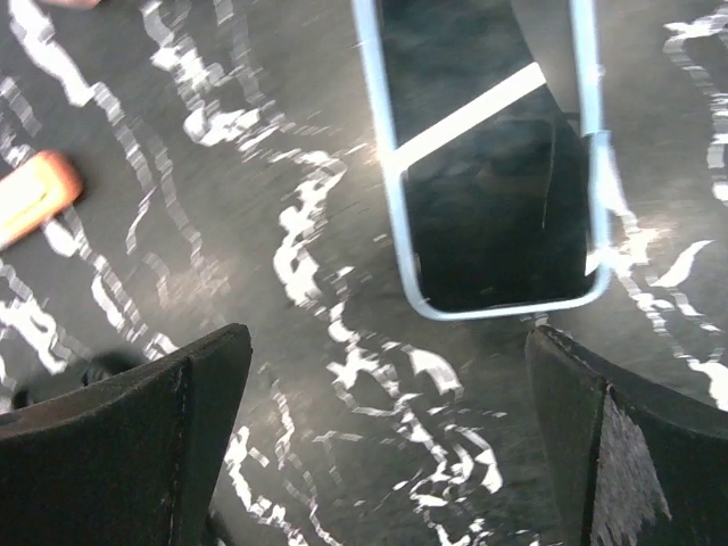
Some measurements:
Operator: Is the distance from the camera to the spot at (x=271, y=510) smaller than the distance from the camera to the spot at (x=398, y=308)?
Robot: no
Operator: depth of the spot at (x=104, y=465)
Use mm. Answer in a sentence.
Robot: The estimated depth of the spot at (x=104, y=465) from the camera is 83 millimetres.
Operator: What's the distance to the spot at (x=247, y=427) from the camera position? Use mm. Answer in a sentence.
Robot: Looking through the camera, the spot at (x=247, y=427) is about 254 millimetres away.
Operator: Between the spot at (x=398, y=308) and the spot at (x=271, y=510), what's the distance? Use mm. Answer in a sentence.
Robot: Measured in 3D, the distance from the spot at (x=398, y=308) to the spot at (x=271, y=510) is 136 millimetres.
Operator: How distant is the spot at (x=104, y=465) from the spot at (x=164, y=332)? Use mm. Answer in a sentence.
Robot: The straight-line distance between the spot at (x=164, y=332) and the spot at (x=104, y=465) is 179 millimetres.
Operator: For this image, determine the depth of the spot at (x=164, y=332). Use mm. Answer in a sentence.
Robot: The distance between the lens and the spot at (x=164, y=332) is 252 millimetres.
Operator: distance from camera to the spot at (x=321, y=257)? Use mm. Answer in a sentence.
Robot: Seen from the camera, the spot at (x=321, y=257) lies at a depth of 218 millimetres.
